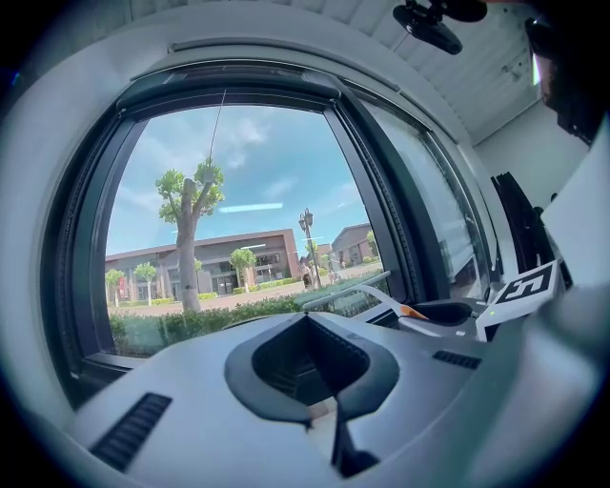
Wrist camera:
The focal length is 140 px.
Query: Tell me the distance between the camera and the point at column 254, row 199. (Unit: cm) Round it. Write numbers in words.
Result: Thirty-three centimetres.
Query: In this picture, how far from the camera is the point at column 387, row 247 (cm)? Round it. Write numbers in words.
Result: Thirty-five centimetres.
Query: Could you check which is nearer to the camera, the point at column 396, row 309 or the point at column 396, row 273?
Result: The point at column 396, row 309.
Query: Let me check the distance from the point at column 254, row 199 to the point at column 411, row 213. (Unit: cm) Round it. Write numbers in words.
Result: Thirty-nine centimetres.
